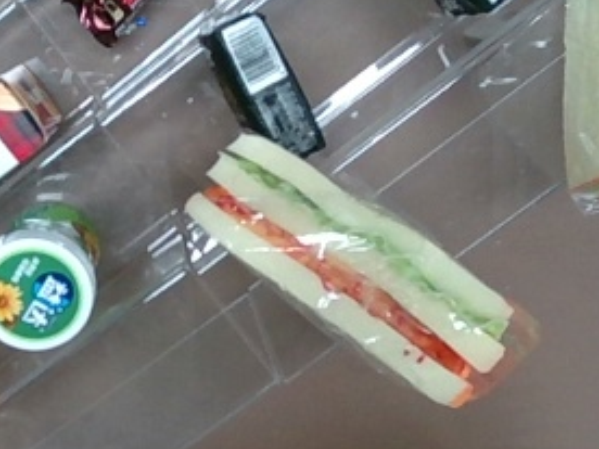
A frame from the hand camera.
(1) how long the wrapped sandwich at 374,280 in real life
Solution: roughly 5.9 inches
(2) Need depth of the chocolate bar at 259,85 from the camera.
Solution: roughly 15.2 inches
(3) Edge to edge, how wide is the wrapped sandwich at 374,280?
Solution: roughly 2.1 inches
